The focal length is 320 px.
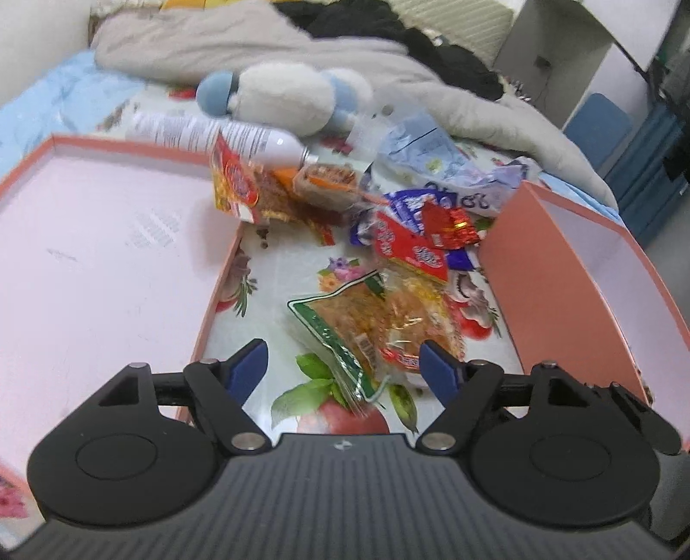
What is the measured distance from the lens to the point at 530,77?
161.5cm

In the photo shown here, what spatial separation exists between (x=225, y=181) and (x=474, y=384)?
0.23 m

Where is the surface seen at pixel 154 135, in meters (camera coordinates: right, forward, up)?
(-0.213, 0.292, 0.151)

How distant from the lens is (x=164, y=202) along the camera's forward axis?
0.941 feet

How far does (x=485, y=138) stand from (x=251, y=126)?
54.8 centimetres

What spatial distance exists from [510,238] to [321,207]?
0.697 ft

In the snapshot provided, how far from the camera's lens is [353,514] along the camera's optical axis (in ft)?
0.13

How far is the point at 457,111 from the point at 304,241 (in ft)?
1.65

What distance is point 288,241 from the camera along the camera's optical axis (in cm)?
30.8

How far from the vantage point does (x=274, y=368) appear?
8.82 inches

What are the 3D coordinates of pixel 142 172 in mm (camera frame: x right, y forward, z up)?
(-228, 302, 111)

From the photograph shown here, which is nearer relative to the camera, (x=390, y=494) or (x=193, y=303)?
(x=390, y=494)

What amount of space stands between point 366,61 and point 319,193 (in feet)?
1.30

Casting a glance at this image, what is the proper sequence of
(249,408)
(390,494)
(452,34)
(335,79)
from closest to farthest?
(390,494), (249,408), (335,79), (452,34)

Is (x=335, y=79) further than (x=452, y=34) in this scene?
No

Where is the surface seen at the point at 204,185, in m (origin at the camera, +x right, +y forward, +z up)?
(-0.152, 0.319, 0.093)

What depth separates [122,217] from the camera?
259 millimetres

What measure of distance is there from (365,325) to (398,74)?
1.751 feet

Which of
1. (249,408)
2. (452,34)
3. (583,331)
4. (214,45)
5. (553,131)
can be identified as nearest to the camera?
(249,408)

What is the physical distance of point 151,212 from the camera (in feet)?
0.90

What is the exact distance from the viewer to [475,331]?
306 mm

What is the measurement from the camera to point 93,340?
0.598 ft

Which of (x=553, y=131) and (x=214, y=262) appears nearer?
(x=214, y=262)
